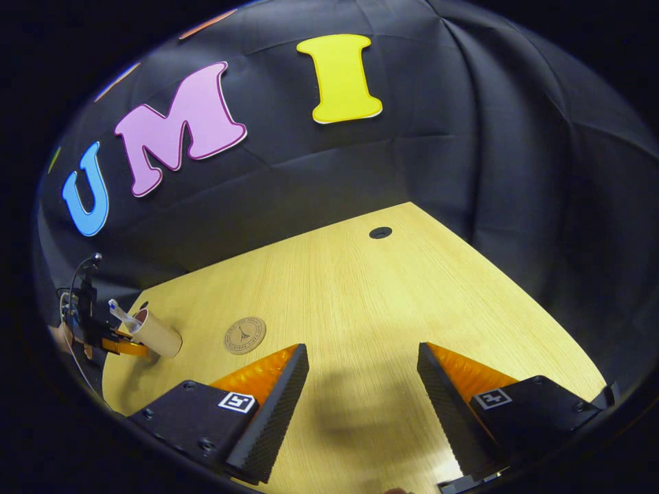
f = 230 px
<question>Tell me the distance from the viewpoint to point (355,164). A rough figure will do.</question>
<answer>Roughly 48 centimeters.</answer>
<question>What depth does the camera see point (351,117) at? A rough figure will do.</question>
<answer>Roughly 41 centimeters.</answer>
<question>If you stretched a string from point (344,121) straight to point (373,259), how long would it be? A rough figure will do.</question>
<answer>Roughly 35 centimeters.</answer>
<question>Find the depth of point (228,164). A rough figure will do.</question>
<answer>Roughly 44 centimeters.</answer>
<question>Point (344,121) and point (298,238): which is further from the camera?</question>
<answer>Point (298,238).</answer>
